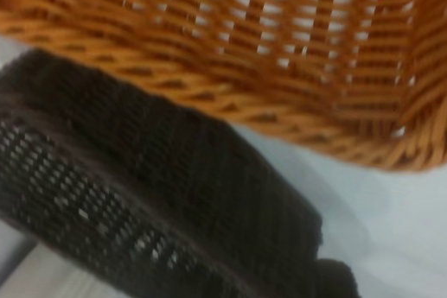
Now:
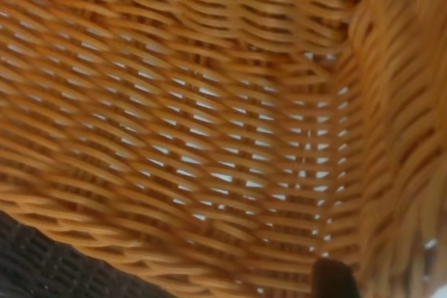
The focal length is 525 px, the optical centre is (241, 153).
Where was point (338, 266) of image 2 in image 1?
on the gripper
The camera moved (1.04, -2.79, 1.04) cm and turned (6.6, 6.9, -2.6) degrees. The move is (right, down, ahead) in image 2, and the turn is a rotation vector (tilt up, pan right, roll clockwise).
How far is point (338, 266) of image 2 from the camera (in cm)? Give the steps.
Match in image 1: it moves with the camera, so can't triangulate
Estimated depth: about 11.9 cm
